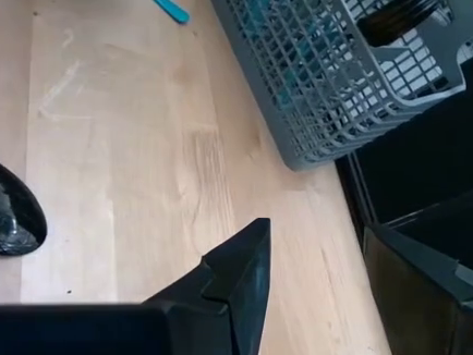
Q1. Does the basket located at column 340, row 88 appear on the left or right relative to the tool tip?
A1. Looks like right.

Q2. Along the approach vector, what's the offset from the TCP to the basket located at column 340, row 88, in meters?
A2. About 0.22 m along the axis.

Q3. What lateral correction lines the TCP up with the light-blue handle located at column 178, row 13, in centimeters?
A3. 12 cm left.

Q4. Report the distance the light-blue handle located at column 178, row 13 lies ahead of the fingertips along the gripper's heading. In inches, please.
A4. About 11 in, forward only.

